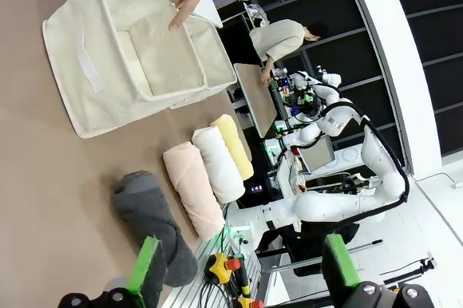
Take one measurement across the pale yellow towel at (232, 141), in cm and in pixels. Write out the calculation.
Physical size ≈ 20.8 cm
Endpoints: (219, 118), (252, 174)
Size in pixels = sqrt((252 - 219)^2 + (174 - 118)^2) = 65 px
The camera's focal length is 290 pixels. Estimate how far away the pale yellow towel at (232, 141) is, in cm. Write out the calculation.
Depth = focal length * physical size / size in pixels = 290 * 20.8 / 65 = 92.8 cm
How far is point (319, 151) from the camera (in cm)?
286.4
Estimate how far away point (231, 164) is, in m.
0.780
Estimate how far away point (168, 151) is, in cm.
59.1
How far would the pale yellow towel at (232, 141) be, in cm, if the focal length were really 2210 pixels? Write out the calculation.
Depth = focal length * physical size / size in pixels = 2210 * 20.8 / 65 = 707.2 cm
